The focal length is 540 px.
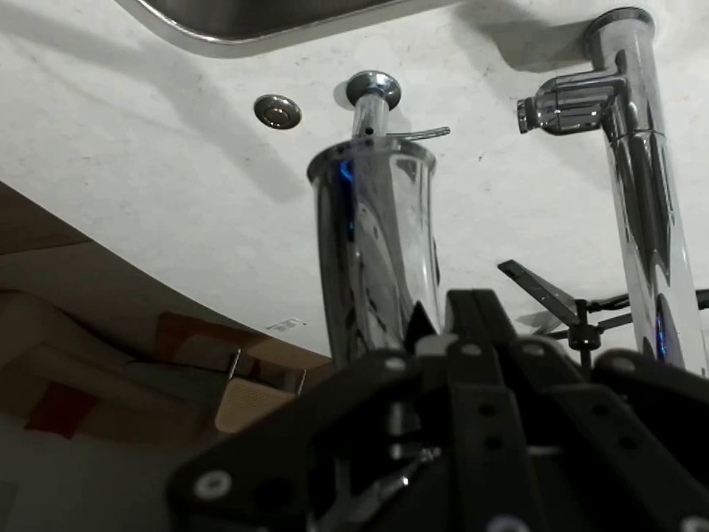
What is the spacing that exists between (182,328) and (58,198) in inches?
134.01

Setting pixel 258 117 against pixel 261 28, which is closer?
pixel 261 28

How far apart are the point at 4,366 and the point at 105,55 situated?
4.293m

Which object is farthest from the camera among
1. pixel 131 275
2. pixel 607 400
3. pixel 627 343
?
pixel 131 275

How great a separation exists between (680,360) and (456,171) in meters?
0.353

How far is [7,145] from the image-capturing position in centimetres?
64.6

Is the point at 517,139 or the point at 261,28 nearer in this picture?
the point at 261,28

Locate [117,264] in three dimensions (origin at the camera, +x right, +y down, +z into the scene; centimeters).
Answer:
(-147.5, -0.7, 342.5)

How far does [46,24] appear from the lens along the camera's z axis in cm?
48.0

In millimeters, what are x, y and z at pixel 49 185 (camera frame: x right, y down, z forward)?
(-397, -105, 717)

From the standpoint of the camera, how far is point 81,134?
61.2 centimetres

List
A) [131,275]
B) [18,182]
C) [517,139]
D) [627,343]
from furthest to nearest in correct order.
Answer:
[131,275], [627,343], [18,182], [517,139]

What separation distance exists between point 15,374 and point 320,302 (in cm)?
465.1

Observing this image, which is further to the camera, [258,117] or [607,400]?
[258,117]

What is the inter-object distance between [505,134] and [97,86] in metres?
0.407

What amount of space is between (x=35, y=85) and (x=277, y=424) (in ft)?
1.900

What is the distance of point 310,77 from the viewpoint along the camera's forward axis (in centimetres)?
50.2

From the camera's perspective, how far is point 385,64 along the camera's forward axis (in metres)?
0.478

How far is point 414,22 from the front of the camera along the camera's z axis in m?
0.436

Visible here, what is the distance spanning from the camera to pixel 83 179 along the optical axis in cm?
69.8

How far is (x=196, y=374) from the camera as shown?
5130 millimetres

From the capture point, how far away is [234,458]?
0.302 ft

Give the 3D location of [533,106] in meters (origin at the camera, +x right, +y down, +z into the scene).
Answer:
(0.129, -0.115, 0.388)
